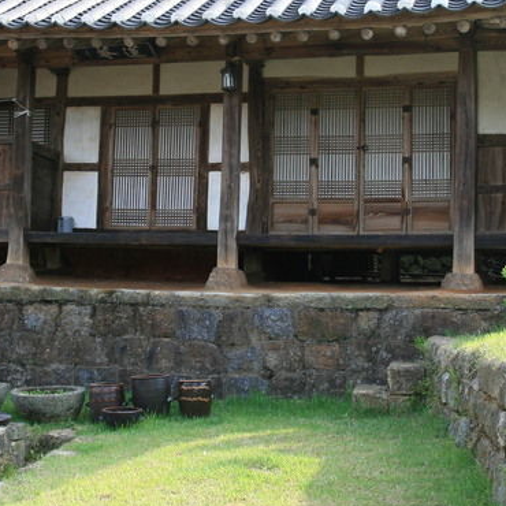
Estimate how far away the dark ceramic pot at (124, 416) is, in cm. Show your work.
Endpoints: (99, 417), (143, 415)
Real size ≈ 41.0 cm
Size in pixels = sqrt((143 - 99)^2 + (417 - 415)^2) = 44 px
Focal length ≈ 890 px
Distance from the camera = focal length * real size / size in pixels = 890 * 41.0 / 44 = 829.3 cm
